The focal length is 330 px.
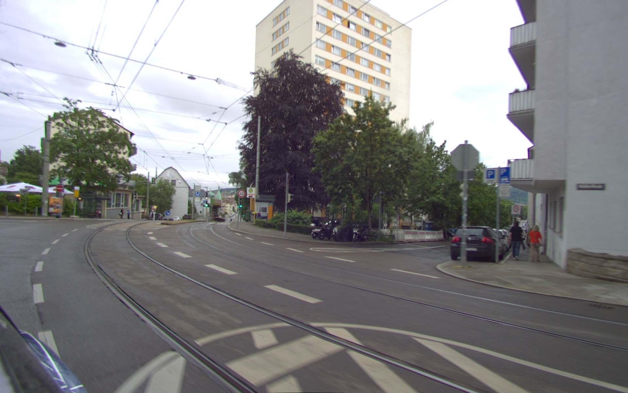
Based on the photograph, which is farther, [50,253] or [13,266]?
[50,253]

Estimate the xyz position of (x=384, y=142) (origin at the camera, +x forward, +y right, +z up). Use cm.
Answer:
(2242, 521, 354)

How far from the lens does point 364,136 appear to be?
22.8 metres

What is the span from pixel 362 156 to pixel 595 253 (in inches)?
544

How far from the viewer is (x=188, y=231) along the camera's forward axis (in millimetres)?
19669

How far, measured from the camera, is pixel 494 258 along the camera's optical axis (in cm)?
1326

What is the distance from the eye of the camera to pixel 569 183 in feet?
31.5

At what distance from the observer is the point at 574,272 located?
912 cm

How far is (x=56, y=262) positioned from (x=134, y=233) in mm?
8767

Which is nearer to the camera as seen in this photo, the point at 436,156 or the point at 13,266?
the point at 13,266

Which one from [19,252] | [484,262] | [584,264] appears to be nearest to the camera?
[584,264]

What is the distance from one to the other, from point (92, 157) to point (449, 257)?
4783 cm

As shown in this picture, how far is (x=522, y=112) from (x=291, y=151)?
24021 millimetres

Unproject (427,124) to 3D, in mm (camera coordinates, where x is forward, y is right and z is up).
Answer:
(54840, 19868, 11576)

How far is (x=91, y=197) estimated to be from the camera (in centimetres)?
3959

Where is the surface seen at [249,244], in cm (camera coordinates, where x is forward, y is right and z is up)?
(1473, -271, -213)

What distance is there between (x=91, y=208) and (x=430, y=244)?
39.1 m

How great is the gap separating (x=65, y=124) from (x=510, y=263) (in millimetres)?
46960

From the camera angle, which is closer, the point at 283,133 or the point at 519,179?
the point at 519,179

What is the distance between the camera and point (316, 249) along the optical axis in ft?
46.8

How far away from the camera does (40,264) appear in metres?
7.67

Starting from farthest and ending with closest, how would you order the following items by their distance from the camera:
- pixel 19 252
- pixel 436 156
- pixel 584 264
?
1. pixel 436 156
2. pixel 19 252
3. pixel 584 264

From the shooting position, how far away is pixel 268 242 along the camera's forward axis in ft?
52.2
